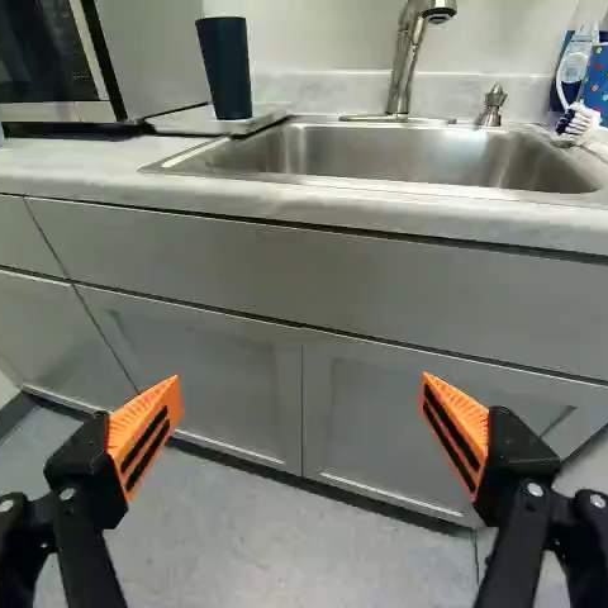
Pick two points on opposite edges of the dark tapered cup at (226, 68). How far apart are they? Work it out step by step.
Physical size ≈ 7.7 cm
Opposite edges: (205, 70), (248, 67)
Size in pixels = sqrt((248 - 205)^2 + (70 - 67)^2) = 43 px
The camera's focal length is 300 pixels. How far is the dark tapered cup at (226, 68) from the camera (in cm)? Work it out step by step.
Distance = focal length * physical size / size in pixels = 300 * 7.7 / 43 = 53.7 cm
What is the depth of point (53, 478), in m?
0.103
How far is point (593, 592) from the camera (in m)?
0.082
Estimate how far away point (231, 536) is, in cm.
80.1
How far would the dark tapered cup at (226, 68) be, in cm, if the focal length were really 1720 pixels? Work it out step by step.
Distance = focal length * physical size / size in pixels = 1720 * 7.7 / 43 = 308.0 cm
